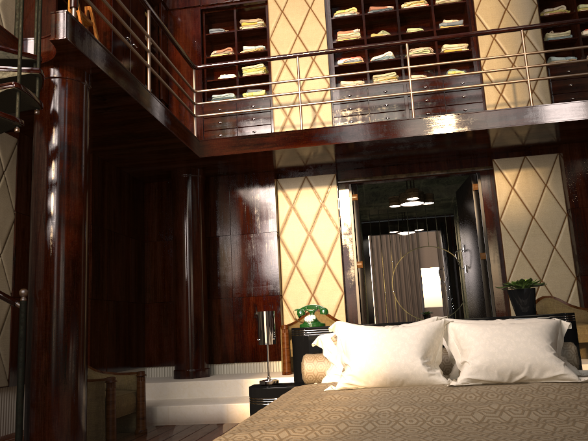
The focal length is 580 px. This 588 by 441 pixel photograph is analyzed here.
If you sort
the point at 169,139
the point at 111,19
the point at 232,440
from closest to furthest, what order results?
1. the point at 232,440
2. the point at 169,139
3. the point at 111,19

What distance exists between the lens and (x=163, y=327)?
5.58m

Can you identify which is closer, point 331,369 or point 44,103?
point 331,369

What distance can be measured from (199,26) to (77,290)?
3995 mm

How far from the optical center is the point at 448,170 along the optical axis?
561cm

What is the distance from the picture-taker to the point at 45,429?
9.60ft

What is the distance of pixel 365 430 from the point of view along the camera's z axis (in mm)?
1510

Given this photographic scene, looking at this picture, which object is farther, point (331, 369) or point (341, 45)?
point (341, 45)

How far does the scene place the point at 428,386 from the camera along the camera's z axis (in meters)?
2.37

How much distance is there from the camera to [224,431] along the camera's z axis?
3.90 meters

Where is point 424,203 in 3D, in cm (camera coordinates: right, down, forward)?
(144, -19, 637)

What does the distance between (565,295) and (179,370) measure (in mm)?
3514

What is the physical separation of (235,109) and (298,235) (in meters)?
1.52

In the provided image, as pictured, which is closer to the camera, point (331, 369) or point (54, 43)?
point (331, 369)

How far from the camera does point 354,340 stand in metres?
2.54

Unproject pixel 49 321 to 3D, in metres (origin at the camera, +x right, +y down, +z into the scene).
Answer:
(-1.28, 0.53, 3.03)

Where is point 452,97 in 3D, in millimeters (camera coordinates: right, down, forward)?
(1565, -1218, 5687)

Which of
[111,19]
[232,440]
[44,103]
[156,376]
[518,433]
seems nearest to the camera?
[518,433]

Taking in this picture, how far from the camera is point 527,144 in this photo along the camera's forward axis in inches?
206

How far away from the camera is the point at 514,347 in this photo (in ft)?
7.72

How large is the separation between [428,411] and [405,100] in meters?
4.47

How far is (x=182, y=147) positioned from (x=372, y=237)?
3345mm

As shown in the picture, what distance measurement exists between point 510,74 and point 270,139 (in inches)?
97.1
